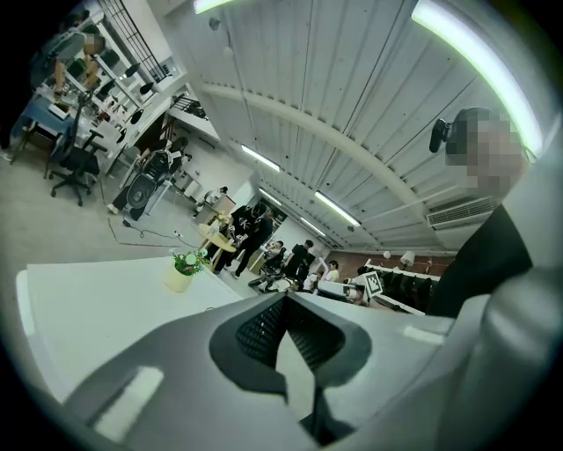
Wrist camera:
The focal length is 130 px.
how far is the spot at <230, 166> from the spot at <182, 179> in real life ~2.04 m
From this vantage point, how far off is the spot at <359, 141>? ~1.48 m
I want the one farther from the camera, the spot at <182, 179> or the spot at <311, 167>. The spot at <182, 179>
